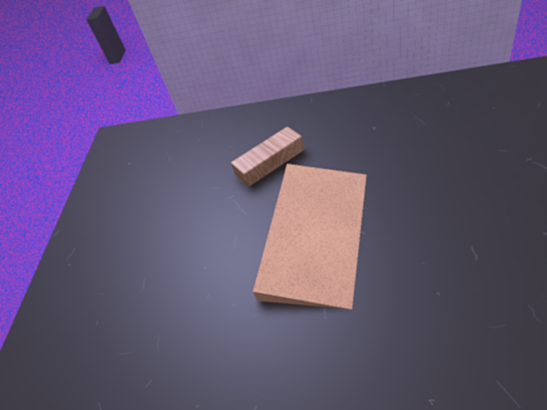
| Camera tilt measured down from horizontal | 47° |
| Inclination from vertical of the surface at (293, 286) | 79° |
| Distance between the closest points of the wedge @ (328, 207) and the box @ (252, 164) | 1.7 cm |
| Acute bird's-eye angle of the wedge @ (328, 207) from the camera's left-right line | 78° |
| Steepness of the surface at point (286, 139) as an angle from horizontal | 1° |
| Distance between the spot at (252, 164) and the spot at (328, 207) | 9.4 cm |
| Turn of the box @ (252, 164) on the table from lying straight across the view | 36° |
